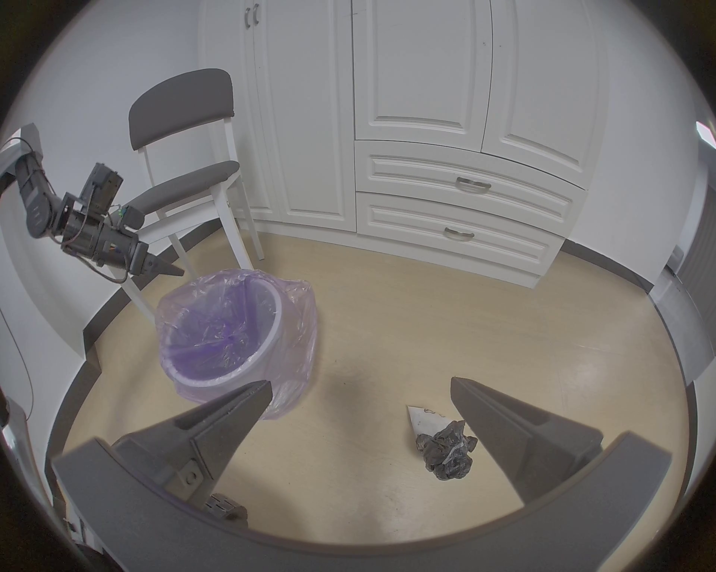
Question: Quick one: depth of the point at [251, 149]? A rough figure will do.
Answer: 68 centimeters

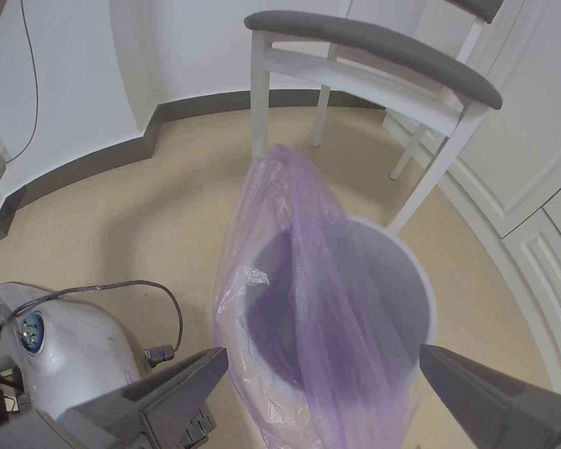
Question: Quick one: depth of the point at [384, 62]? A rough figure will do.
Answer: 45 centimeters

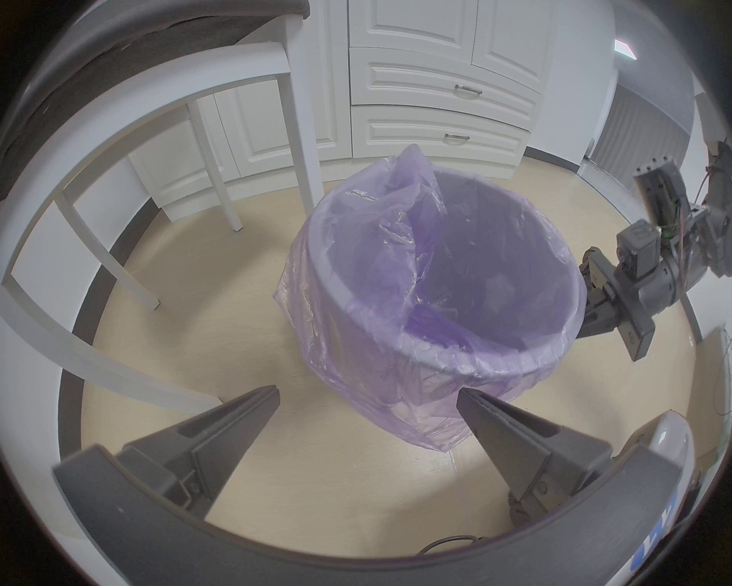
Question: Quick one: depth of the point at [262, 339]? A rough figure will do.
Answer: 33 centimeters

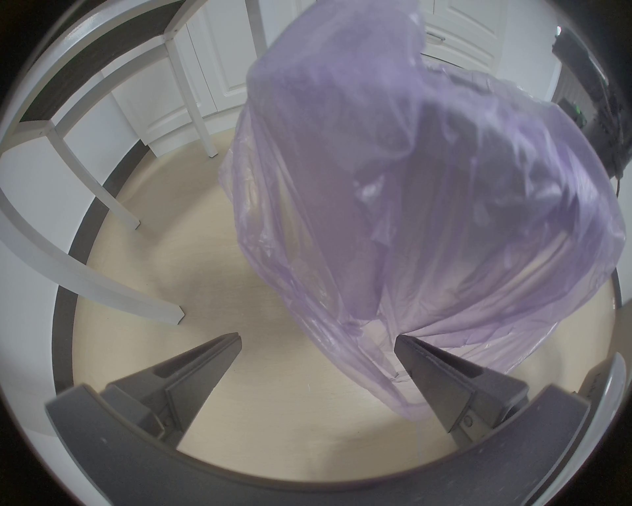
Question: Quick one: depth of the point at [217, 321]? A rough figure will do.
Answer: 23 centimeters

